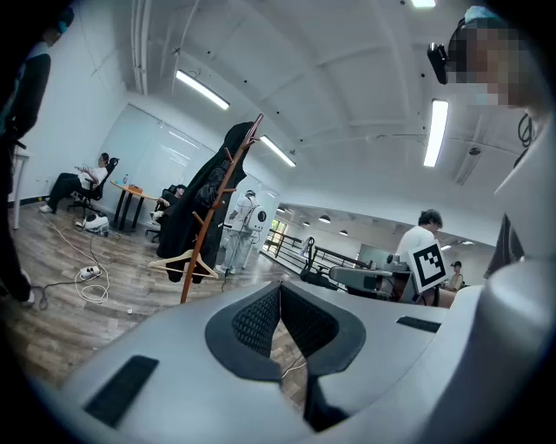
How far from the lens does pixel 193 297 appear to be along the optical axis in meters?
1.244

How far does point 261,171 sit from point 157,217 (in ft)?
11.184

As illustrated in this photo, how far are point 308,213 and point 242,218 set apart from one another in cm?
376.3

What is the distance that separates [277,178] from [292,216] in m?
1.714

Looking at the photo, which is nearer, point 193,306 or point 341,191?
point 193,306

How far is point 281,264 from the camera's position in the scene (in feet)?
14.402

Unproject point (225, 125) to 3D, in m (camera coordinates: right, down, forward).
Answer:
(-1.558, -2.769, 3.166)

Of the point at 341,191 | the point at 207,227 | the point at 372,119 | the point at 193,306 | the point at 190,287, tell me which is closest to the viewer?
the point at 193,306

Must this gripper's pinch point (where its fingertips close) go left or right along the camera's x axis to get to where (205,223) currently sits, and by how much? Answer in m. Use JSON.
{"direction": "left", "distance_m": 0.420}

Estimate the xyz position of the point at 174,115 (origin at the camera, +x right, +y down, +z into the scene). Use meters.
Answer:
(-2.624, -2.626, 2.218)

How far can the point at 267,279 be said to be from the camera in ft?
8.909

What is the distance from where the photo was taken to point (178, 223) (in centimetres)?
63.6

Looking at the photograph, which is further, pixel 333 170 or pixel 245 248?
pixel 333 170

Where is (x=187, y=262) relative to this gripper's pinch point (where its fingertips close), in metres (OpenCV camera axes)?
(-0.577, 0.208, 0.586)

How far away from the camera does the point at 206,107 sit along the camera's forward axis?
103.00 inches

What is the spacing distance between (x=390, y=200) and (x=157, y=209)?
510.7 cm

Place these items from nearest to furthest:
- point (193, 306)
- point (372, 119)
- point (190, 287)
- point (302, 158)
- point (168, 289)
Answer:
point (193, 306) → point (168, 289) → point (190, 287) → point (372, 119) → point (302, 158)

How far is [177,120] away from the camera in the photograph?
2.321 metres

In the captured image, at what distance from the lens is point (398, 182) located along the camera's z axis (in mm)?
2500

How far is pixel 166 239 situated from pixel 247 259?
230.8cm

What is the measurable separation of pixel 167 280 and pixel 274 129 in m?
4.077

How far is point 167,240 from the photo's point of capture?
2.073 ft

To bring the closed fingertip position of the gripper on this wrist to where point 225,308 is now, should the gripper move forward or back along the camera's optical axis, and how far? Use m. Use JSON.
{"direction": "back", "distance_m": 0.046}

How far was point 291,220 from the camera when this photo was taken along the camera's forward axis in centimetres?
552.0

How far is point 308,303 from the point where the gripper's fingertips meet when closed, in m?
0.038

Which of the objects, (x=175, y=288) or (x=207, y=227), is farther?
(x=175, y=288)

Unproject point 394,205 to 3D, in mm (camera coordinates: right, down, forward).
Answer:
(2750, -342, 2520)
